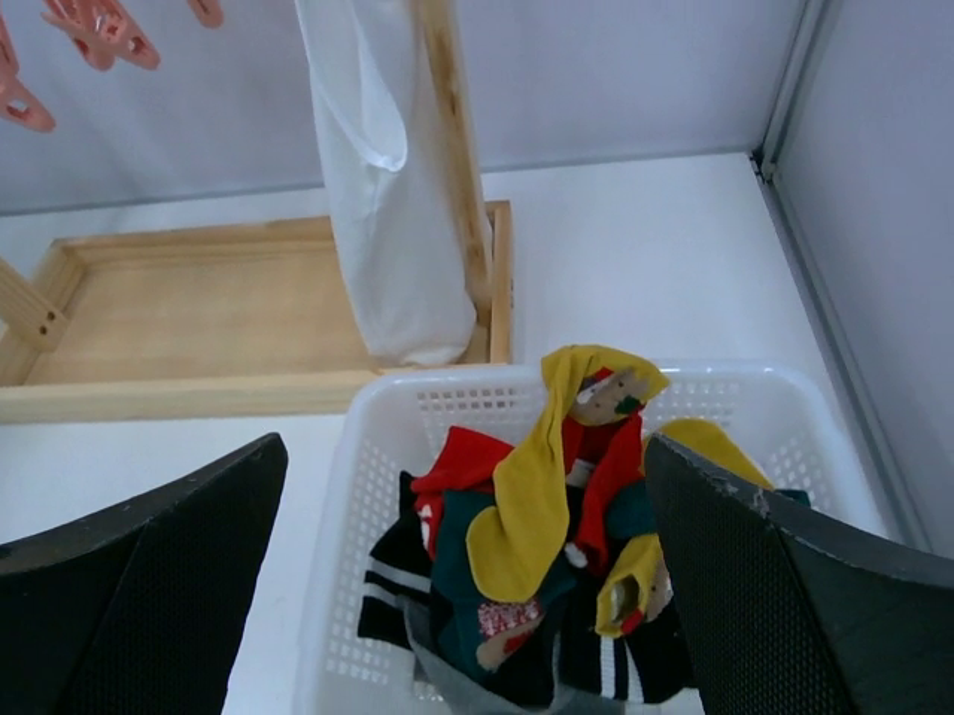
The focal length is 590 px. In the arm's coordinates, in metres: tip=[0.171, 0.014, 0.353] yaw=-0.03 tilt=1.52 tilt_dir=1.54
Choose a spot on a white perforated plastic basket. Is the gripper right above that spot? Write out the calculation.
White perforated plastic basket: pixel (769, 408)
Spot straight below the gripper: (525, 652)
Gap right in the picture ≈ 0.191 m
Gap up in the picture ≈ 0.157 m
Picture right, in the arm's axes = (cos(yaw), sin(yaw)) = (cos(-0.03), sin(-0.03)) = (1.000, -0.030)
Picture up, in the arm's axes = (-sin(yaw), cos(yaw)) = (0.030, 1.000)
Move = gap right * picture right + gap up * picture up = 0.191 * (1.000, -0.030) + 0.157 * (0.030, 1.000) = (0.196, 0.151) m
Goal = tip + move = (0.171, 0.014) + (0.196, 0.151) = (0.367, 0.165) m
Length of the move = sqrt(0.196^2 + 0.151^2) = 0.247 m
Lined up (within 0.02 m)? 0.247 >= 0.02, so no
